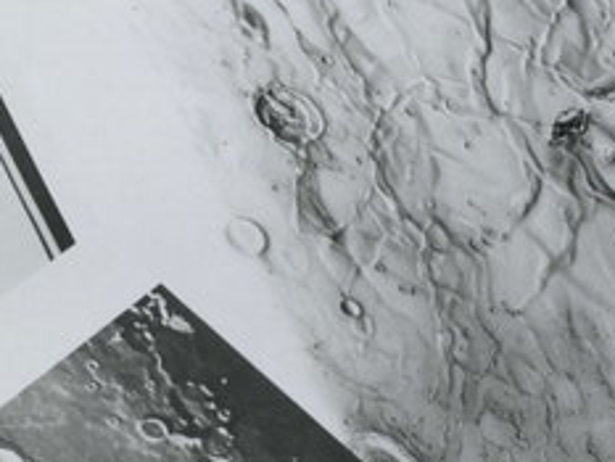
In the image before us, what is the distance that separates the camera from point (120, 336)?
126cm

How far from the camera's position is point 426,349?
52.7 inches

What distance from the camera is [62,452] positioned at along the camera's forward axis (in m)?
1.23

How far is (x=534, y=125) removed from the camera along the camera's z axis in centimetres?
145

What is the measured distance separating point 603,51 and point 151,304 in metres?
0.45

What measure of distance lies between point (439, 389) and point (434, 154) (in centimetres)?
18

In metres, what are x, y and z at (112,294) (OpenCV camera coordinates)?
(-0.13, 0.04, 1.27)

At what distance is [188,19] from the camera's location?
54.2 inches

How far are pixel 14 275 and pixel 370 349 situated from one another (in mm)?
249

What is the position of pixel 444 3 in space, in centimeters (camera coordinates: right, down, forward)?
(11, -18, 146)

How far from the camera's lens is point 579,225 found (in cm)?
144

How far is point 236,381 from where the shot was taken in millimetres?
1276

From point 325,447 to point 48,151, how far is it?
0.27m

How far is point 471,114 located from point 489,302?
152mm

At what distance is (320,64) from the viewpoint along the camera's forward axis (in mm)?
1399

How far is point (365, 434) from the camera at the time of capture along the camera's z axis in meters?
1.29

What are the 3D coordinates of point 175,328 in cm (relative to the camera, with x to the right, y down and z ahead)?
(-9, 7, 128)

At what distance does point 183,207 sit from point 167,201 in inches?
0.5
